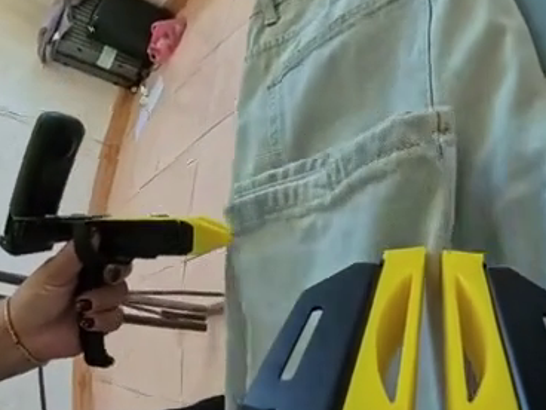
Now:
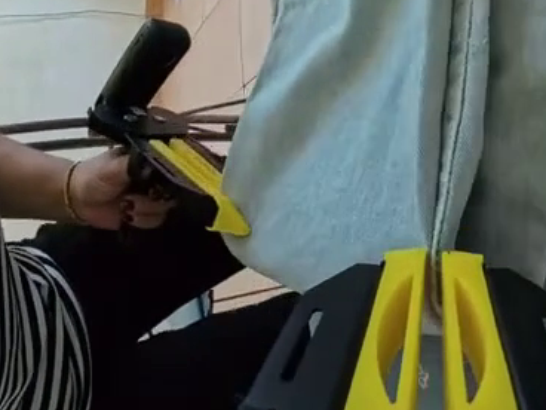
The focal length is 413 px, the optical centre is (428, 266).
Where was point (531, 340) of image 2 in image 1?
on the gripper
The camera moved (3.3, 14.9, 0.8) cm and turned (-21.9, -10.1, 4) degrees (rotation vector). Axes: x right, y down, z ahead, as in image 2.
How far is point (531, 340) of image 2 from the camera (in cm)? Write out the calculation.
Same point in image 1: it moves with the camera, so can't triangulate
Estimated depth ≈ 8.7 cm
